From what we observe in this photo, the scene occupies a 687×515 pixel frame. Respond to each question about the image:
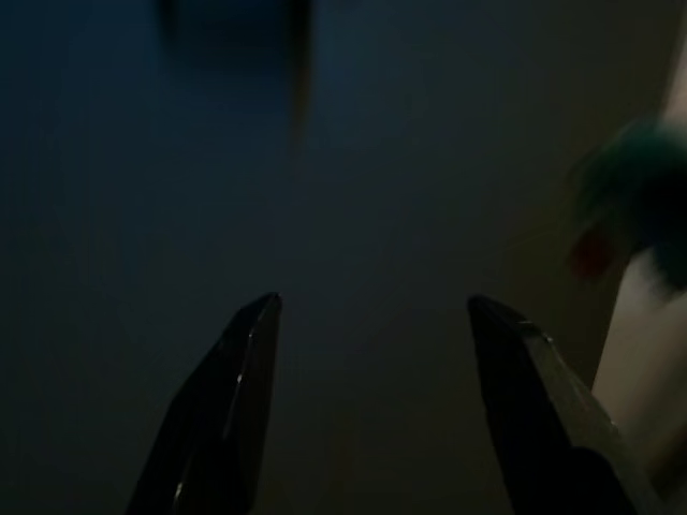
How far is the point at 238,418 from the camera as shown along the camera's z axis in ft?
0.239

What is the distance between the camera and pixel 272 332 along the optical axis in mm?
102

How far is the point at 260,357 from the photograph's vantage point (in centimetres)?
9.0

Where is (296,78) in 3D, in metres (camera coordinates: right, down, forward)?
(-0.027, -0.104, 0.248)

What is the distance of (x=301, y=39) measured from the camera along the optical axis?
24.1cm

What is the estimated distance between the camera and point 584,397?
70mm

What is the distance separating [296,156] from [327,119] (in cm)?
3.0

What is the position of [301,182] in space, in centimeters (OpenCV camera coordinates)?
(-2.7, -4.8, 27.6)

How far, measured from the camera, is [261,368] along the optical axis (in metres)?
0.089

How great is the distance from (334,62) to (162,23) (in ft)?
0.311

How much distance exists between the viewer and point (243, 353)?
82 mm

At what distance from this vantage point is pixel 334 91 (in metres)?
0.261

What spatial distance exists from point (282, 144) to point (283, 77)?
3.8 centimetres

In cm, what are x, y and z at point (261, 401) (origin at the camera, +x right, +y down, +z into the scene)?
(-1.7, 2.9, 8.7)

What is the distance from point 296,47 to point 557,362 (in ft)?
0.737

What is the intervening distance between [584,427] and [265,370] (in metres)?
0.061

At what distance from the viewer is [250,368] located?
81 millimetres
